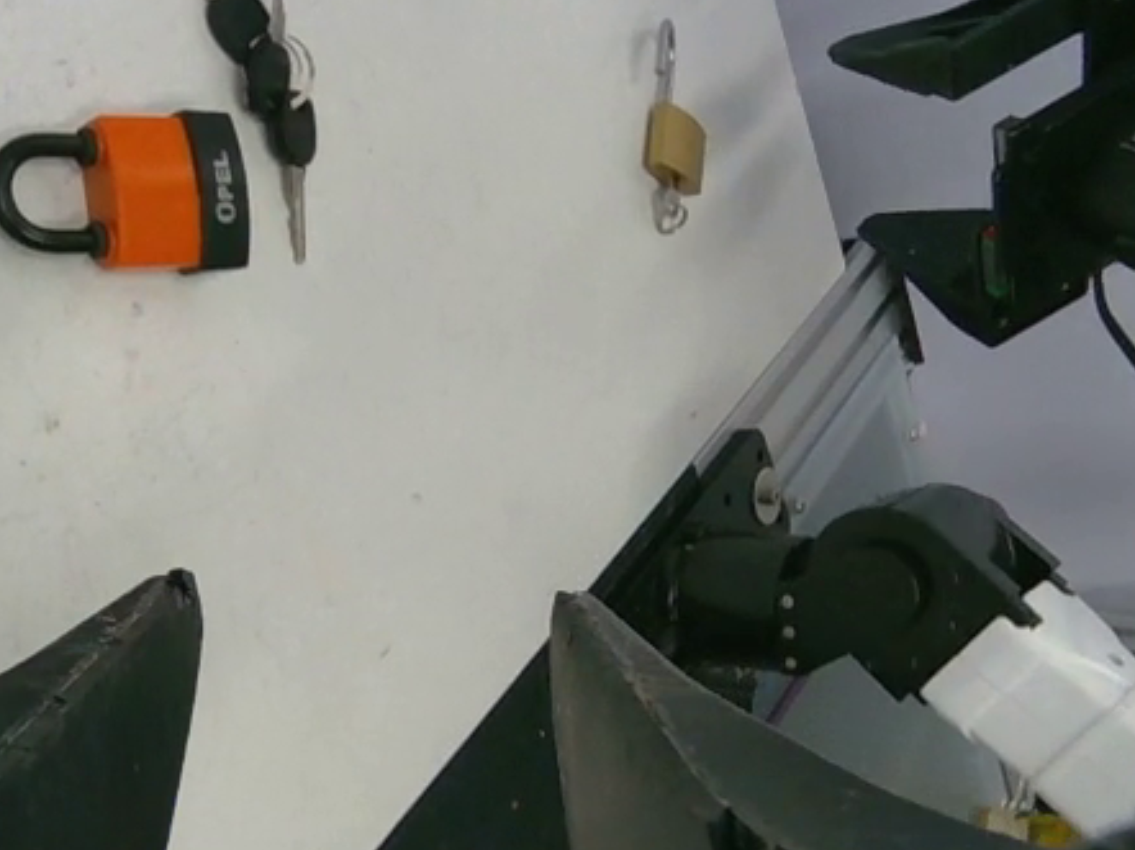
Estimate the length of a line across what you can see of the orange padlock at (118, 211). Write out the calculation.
Physical span: about 4.1 cm
Edge pixels: (113, 116), (121, 267)
Span in the image = sqrt((121 - 113)^2 + (267 - 116)^2) = 151 px
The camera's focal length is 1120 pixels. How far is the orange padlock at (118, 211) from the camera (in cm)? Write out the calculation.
Distance from the camera = focal length * physical span / span in the image = 1120 * 4.1 / 151 = 30.4 cm
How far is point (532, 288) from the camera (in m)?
0.456
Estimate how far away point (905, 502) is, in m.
0.435
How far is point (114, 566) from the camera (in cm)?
32.4
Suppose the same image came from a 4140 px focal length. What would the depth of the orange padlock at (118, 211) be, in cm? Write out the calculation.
Distance from the camera = focal length * physical span / span in the image = 4140 * 4.1 / 151 = 112.4 cm
